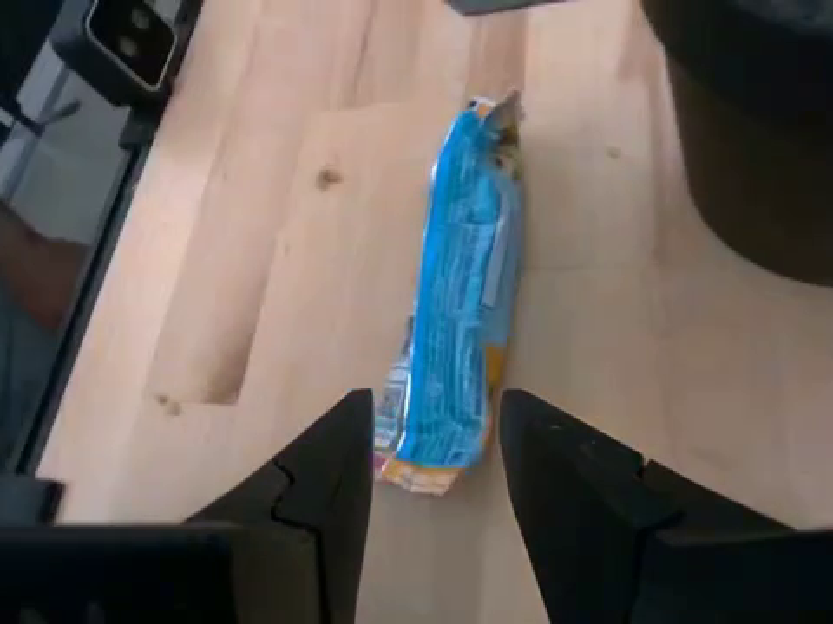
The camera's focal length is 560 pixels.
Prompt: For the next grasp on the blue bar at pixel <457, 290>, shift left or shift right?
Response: right

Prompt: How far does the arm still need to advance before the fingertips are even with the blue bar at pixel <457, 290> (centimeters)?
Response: 6 centimeters

